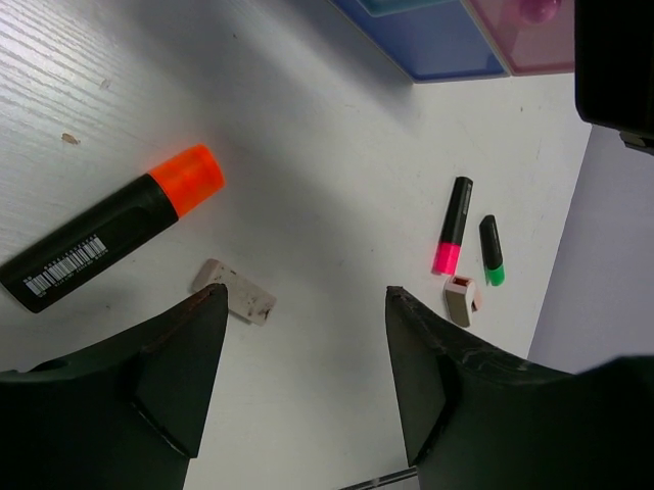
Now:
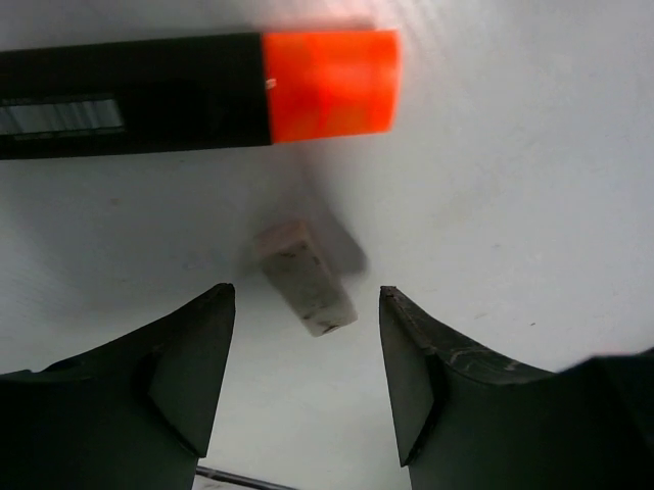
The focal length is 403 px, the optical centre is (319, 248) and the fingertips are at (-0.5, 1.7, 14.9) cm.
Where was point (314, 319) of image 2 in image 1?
[254, 312]
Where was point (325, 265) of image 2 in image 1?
[240, 274]
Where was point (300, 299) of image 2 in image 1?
[239, 302]
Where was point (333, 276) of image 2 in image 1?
[247, 279]
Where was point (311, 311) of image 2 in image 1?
[250, 308]
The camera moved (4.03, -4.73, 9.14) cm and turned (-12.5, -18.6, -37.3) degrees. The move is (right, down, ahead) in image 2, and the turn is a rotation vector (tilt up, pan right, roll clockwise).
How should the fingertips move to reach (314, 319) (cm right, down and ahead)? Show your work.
Match in image 1: (254, 312)
Lens distortion: small
With the camera's turn undone = (254, 312) rotated by (12.5, 18.6, 37.3) degrees = (380, 218)
Parallax in y = 218 - 319 = -101 px
Pixels from centre = 218 - 248 = -30 px
Depth = (focal length * move down - pixels from centre * move ahead) / parallax = (403 * (-4.73) - (-30) * 9.14) / (-101) = (-1906.19 - (-274.2)) / (-101) = -1631.99 / (-101) = 16.2 cm
Right of the camera = (x - centre x) * depth / focal length = (314 - 319) * 16.2 / 403 = -0.2 cm
Down from the camera = (y - centre y) * depth / focal length = (319 - 248) * 16.2 / 403 = 2.9 cm
Offset = (right, down, depth) - fingertips = (-0.2, 2.9, 16.2) - (-0.5, 1.7, 14.9) = (0.3, 1.2, 1.3) cm
Between the fingers? maybe
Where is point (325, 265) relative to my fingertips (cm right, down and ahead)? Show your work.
Match in image 1: (240, 274)
Lens distortion: small
With the camera's turn undone = (240, 274) rotated by (12.5, 18.6, 37.3) degrees = (392, 179)
Parallax in y = 179 - 265 = -86 px
Pixels from centre = 179 - 248 = -69 px
Depth = (focal length * move down - pixels from centre * move ahead) / parallax = (403 * (-4.73) - (-69) * 9.14) / (-86) = (-1906.19 - (-630.66)) / (-86) = -1275.53 / (-86) = 14.8 cm
Right of the camera = (x - centre x) * depth / focal length = (325 - 319) * 14.8 / 403 = 0.2 cm
Down from the camera = (y - centre y) * depth / focal length = (265 - 248) * 14.8 / 403 = 0.6 cm
Offset = (right, down, depth) - fingertips = (0.2, 0.6, 14.8) - (-0.5, 1.7, 14.9) = (0.7, -1.1, -0.1) cm
Between the fingers? maybe
